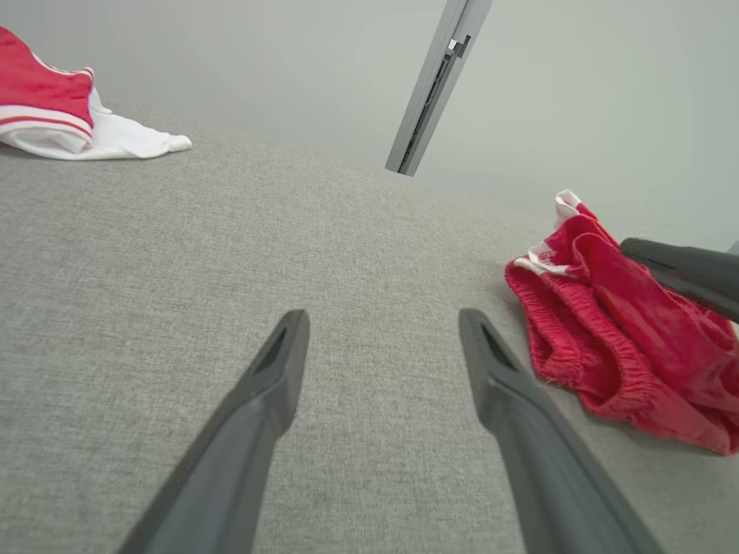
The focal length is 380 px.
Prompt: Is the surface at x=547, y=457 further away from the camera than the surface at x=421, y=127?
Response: No.

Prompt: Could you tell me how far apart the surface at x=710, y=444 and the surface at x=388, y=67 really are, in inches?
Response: Approx. 26.9 inches.

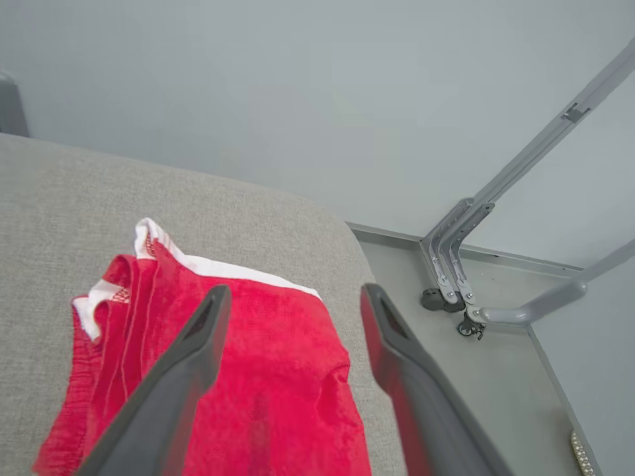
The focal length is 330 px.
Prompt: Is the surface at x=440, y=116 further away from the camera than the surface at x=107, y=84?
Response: Yes.

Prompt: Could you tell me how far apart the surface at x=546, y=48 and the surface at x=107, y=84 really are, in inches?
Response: Approx. 28.7 inches.

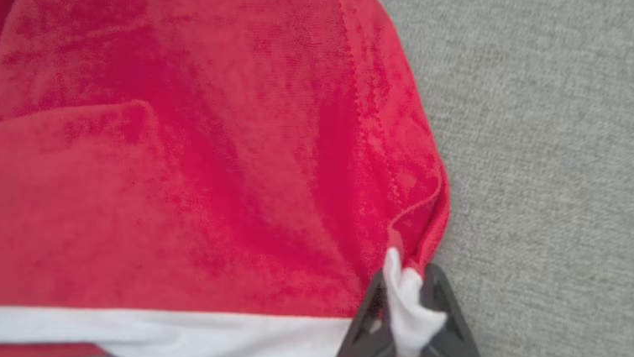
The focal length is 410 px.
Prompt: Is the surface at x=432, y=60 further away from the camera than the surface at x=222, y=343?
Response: Yes.

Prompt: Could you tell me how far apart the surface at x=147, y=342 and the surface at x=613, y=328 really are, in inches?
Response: Approx. 4.2 inches.

